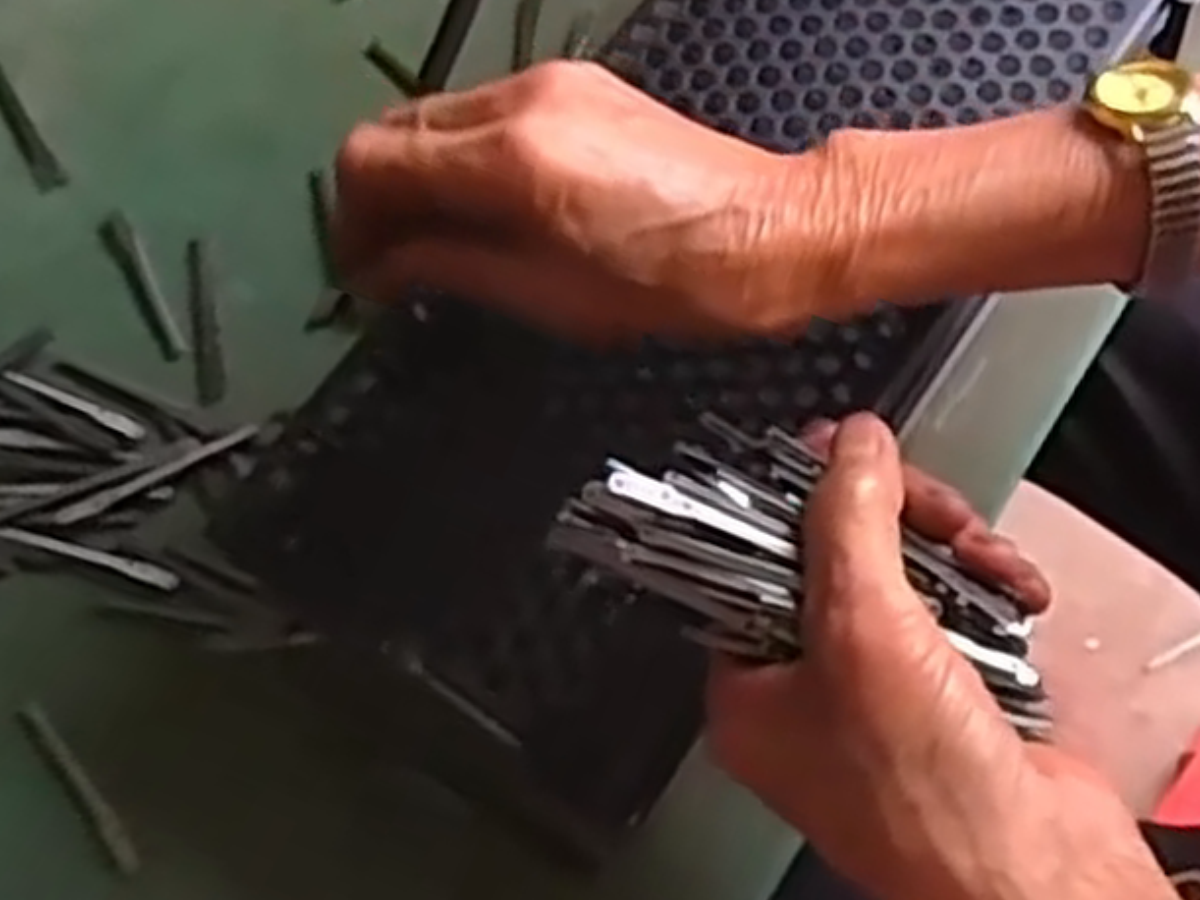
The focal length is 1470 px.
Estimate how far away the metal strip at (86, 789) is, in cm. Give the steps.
Endpoints: (25, 702), (135, 875)
Real size ≈ 6.1 cm
Size in pixels = √((135 - 25)² + (875 - 702)²) = 205 px
Distance = focal length × real size / size in pixels = 1470 × 6.1 / 205 = 43.7 cm
